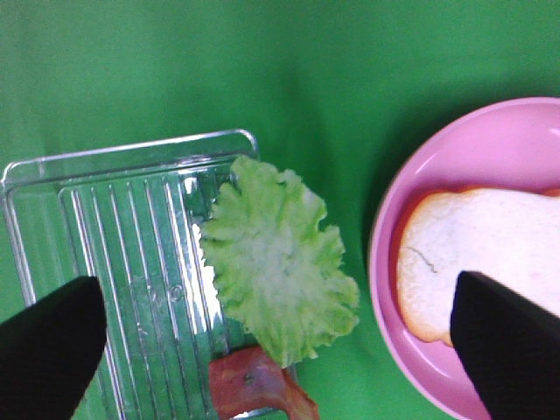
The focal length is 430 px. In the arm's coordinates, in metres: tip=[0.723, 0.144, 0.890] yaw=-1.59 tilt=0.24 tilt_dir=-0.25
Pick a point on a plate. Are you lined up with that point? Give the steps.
Plate: pixel (504, 144)
Where the gripper would land: (263, 226)
Offset right in the image ≈ 0.155 m
Offset up in the image ≈ 0.044 m
Image right, in the arm's axes = (cos(yaw), sin(yaw)) = (cos(-1.59), sin(-1.59)) = (-0.019, -1.000)
Image up, in the arm's axes = (-sin(yaw), cos(yaw)) = (1.000, -0.019)
Move = offset right * image right + offset up * image up = 0.155 * (-0.019, -1.000) + 0.044 * (1.000, -0.019) = (0.041, -0.156) m
Target = tip + move = (0.723, 0.144) + (0.041, -0.156) = (0.764, -0.012) m
Distance to move = sqrt(0.041^2 + (-0.156)^2) = 0.161 m
Lined up (within 0.02 m)? 0.161 >= 0.02, so no
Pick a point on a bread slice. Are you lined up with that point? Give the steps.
Bread slice: pixel (500, 234)
Where the gripper would land: (263, 226)
Offset right in the image ≈ 0.146 m
Offset up in the image ≈ -0.010 m
Image right, in the arm's axes = (cos(yaw), sin(yaw)) = (cos(-1.59), sin(-1.59)) = (-0.019, -1.000)
Image up, in the arm's axes = (-sin(yaw), cos(yaw)) = (1.000, -0.019)
Move = offset right * image right + offset up * image up = 0.146 * (-0.019, -1.000) + (-0.010) * (1.000, -0.019) = (-0.013, -0.146) m
Target = tip + move = (0.723, 0.144) + (-0.013, -0.146) = (0.710, -0.002) m
Distance to move = sqrt((-0.013)^2 + (-0.146)^2) = 0.147 m
Lined up (within 0.02 m)? 0.147 >= 0.02, so no
